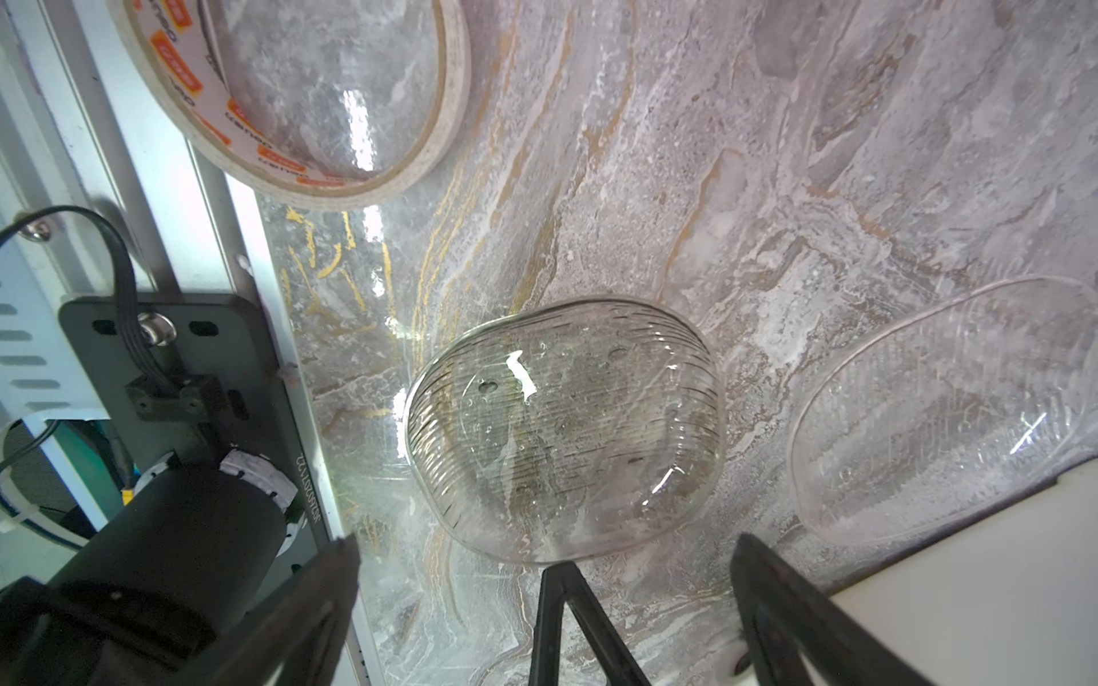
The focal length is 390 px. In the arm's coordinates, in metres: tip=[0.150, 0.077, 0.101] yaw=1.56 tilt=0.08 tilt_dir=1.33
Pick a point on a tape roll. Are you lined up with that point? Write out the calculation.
Tape roll: pixel (166, 44)
Going straight down, the gripper lands at: (524, 353)
Gap right in the picture ≈ -0.098 m
Gap up in the picture ≈ 0.106 m
Picture right, in the arm's axes = (cos(yaw), sin(yaw)) = (cos(1.56), sin(1.56)) = (0.011, 1.000)
Picture up, in the arm's axes = (-sin(yaw), cos(yaw)) = (-1.000, 0.011)
Move = gap right × picture right + gap up × picture up = -0.098 × (0.011, 1.000) + 0.106 × (-1.000, 0.011) = (-0.107, -0.097) m
New position = tip + move = (0.150, 0.077) + (-0.107, -0.097) = (0.043, -0.020) m
Distance to move = √((-0.107)² + (-0.097)²) = 0.144 m
Lined up (within 0.02 m)? 0.144 ≥ 0.02, so no
